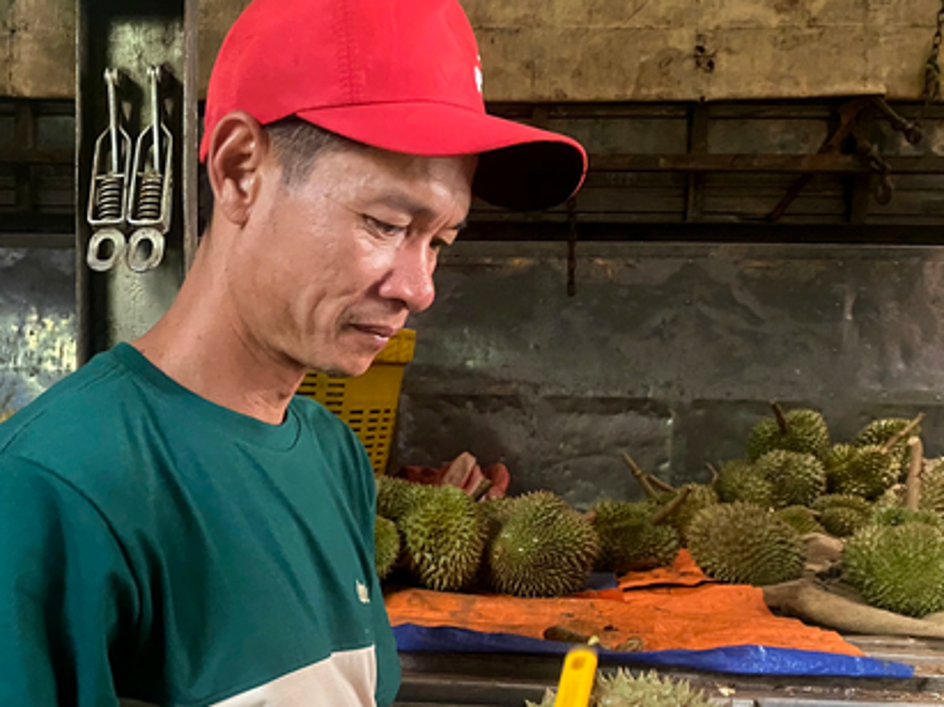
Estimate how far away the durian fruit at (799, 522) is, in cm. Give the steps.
Edges: (775, 512), (824, 532)
Physical size ≈ 20.3 cm
Size in the image = √((824 − 775)² + (532 − 512)²) = 53 px
Focal length ≈ 970 px
Distance = focal length × physical size ÷ size in the image = 970 × 20.3 ÷ 53 = 371.5 cm
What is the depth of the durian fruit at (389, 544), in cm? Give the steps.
Edges: (380, 515), (382, 581)
Physical size ≈ 20.6 cm
Size in the image = √((382 − 380)² + (581 − 515)²) = 66 px
Distance = focal length × physical size ÷ size in the image = 970 × 20.6 ÷ 66 = 302.8 cm
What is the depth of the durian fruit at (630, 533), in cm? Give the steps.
Edges: (598, 537), (679, 537)
Physical size ≈ 28.9 cm
Size in the image = 679 − 598 = 81 px
Distance = focal length × physical size ÷ size in the image = 970 × 28.9 ÷ 81 = 346.1 cm
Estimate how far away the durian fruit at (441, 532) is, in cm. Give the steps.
Edges: (441, 486), (441, 591)
Physical size ≈ 33.6 cm
Size in the image = 591 − 486 = 105 px
Distance = focal length × physical size ÷ size in the image = 970 × 33.6 ÷ 105 = 310.4 cm
